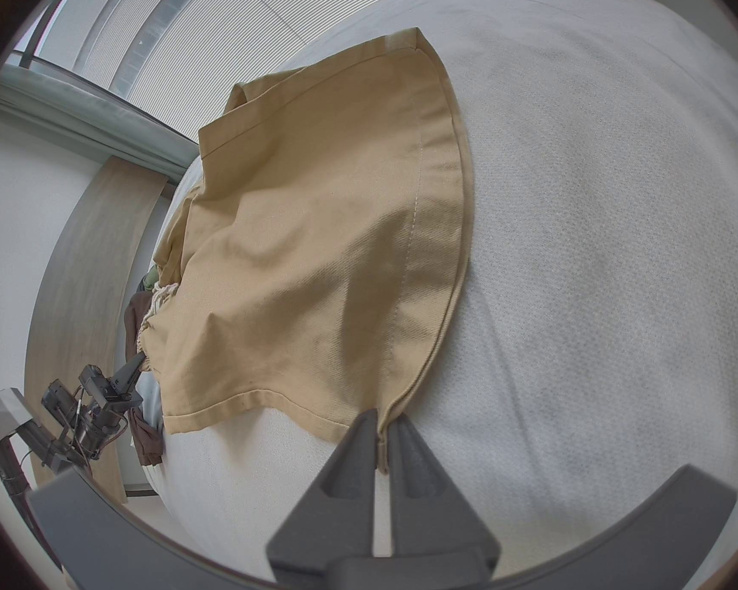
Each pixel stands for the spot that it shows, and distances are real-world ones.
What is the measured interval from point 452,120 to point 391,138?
3.5cm

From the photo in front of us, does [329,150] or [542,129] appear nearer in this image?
[542,129]

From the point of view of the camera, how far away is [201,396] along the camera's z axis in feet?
0.34

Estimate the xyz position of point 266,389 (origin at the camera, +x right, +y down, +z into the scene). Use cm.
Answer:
(-5.9, 5.4, 11.4)

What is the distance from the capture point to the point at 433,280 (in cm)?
8.2

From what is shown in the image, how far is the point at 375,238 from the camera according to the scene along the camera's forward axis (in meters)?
0.08

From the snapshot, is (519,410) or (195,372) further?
(195,372)

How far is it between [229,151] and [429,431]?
22.8 cm

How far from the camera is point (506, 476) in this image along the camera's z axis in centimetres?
5.3

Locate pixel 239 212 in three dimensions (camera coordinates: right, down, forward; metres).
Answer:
(-0.099, -0.063, 0.150)

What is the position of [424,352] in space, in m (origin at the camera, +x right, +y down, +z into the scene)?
(0.020, 0.021, 0.078)

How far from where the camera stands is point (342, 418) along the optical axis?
88 mm

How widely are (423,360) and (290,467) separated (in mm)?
102

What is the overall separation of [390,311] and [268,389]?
85 mm

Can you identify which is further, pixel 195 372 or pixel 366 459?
pixel 195 372

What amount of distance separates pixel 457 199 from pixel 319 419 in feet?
0.37

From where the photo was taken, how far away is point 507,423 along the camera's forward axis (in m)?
0.06

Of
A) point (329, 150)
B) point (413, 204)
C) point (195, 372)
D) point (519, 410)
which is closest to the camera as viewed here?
point (519, 410)

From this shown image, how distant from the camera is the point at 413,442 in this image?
6.7 cm

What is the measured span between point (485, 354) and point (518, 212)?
0.06 meters

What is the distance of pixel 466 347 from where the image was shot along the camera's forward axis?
0.245ft

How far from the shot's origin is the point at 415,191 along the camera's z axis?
8.6 cm

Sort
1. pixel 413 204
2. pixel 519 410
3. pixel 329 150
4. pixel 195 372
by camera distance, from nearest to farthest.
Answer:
pixel 519 410, pixel 413 204, pixel 195 372, pixel 329 150
